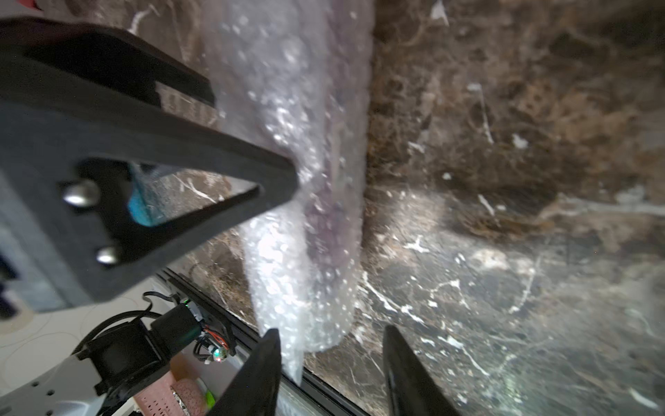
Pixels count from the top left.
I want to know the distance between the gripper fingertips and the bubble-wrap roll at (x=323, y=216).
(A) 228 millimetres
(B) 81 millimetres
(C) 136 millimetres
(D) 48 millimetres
(D) 48 millimetres
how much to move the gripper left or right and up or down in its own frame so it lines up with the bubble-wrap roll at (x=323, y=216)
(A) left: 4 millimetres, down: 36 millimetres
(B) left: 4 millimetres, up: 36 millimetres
(B) left: 4 millimetres, up: 36 millimetres
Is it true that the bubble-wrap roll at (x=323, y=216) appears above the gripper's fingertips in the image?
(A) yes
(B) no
(A) yes
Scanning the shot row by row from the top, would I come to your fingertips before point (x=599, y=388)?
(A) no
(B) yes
(B) yes
